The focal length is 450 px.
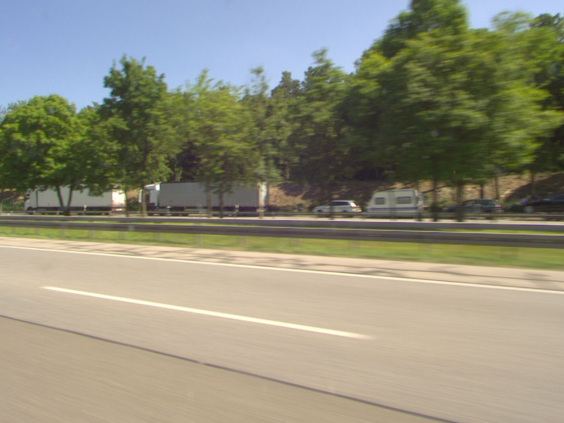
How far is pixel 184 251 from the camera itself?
13820 mm

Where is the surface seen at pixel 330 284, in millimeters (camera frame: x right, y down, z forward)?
(885, 1282, 8204)

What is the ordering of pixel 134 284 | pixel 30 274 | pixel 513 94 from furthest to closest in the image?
1. pixel 513 94
2. pixel 30 274
3. pixel 134 284

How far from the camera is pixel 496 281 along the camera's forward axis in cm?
869

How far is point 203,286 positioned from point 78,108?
35027mm

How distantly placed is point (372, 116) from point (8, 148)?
29.1m

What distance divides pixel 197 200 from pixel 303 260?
40541mm

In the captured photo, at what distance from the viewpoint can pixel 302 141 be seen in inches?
984

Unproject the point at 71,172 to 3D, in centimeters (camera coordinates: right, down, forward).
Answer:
(-1706, -305, 3555)

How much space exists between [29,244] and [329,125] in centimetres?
1753

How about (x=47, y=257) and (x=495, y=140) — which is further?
(x=495, y=140)

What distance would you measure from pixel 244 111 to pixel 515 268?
2750 cm

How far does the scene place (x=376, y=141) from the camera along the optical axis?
76.4ft

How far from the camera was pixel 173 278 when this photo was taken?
886 cm

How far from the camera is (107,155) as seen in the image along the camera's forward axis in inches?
1483

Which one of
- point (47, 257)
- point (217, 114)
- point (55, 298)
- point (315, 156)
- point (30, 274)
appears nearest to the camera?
point (55, 298)

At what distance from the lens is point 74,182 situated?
131ft

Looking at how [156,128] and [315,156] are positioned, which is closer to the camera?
[315,156]

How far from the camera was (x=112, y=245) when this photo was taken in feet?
51.7

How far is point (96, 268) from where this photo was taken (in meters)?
10.3

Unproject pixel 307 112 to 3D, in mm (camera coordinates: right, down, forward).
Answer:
(1430, -5335, 24843)

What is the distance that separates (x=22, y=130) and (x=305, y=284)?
3616 cm

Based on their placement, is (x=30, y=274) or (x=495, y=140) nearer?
(x=30, y=274)
